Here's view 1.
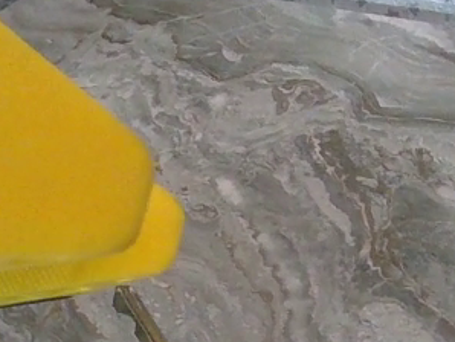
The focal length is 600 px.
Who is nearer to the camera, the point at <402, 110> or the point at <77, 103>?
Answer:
the point at <77, 103>
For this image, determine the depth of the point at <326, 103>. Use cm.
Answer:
approx. 48.9 cm
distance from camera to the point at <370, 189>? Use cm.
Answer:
approx. 41.1 cm
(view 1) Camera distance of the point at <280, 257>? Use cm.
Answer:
approx. 38.1 cm
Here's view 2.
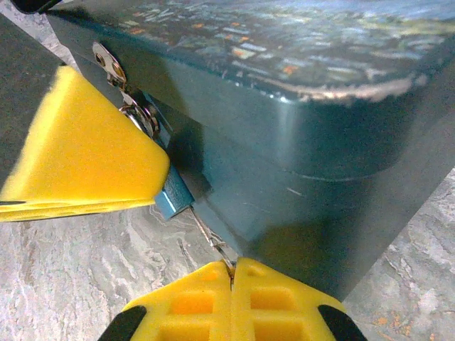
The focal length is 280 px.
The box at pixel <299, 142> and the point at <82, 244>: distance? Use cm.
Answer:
approx. 19.5 cm
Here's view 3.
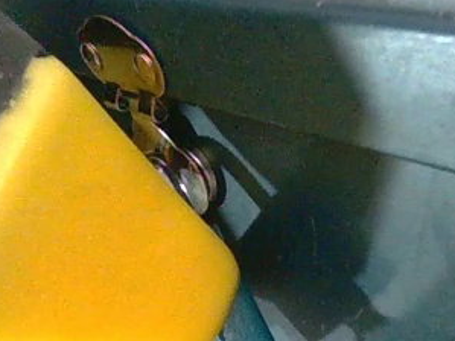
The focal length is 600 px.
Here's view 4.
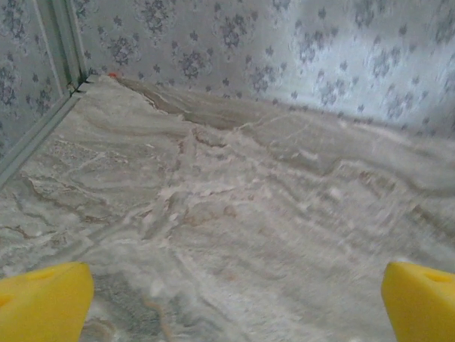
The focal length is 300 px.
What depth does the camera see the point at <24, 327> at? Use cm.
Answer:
approx. 6.7 cm
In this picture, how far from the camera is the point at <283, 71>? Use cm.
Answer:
approx. 46.6 cm
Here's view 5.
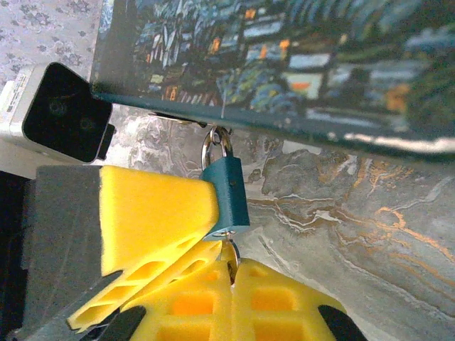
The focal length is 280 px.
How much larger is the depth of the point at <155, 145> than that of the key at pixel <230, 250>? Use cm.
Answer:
approx. 15.2 cm
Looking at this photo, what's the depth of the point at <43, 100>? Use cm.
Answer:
approx. 13.0 cm
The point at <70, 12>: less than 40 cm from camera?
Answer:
no
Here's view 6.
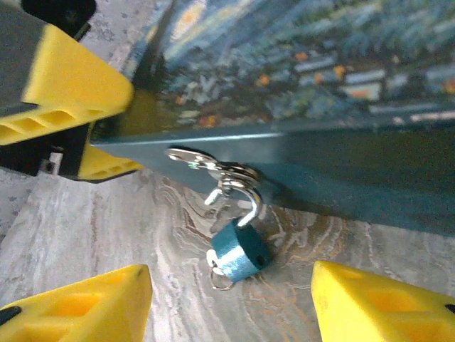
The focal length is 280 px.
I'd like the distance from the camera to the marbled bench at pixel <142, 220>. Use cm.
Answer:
approx. 22.1 cm
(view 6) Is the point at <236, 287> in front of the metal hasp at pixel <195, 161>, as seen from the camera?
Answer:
no
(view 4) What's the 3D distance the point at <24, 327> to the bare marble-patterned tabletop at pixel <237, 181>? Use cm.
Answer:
approx. 29.9 cm
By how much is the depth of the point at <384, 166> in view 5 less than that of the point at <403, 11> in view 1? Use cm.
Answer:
47.1 cm
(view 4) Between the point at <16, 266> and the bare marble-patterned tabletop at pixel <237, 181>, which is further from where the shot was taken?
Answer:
the bare marble-patterned tabletop at pixel <237, 181>
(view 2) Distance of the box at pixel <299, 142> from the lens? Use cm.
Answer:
approx. 4.4 cm
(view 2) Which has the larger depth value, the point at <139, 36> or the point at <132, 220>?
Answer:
the point at <132, 220>
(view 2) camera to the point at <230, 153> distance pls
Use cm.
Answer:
approx. 7.0 cm
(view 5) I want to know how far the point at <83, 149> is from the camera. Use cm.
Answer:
approx. 15.0 cm
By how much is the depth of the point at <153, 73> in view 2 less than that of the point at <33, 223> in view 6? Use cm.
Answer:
36.2 cm
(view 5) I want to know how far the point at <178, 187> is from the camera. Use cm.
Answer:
approx. 9.0 cm
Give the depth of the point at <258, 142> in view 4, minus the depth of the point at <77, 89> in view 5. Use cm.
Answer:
27.3 cm
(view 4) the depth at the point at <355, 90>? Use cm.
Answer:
approx. 47.3 cm
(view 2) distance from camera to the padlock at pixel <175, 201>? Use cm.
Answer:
approx. 9.2 cm
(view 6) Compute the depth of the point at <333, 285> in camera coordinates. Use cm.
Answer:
approx. 7.6 cm
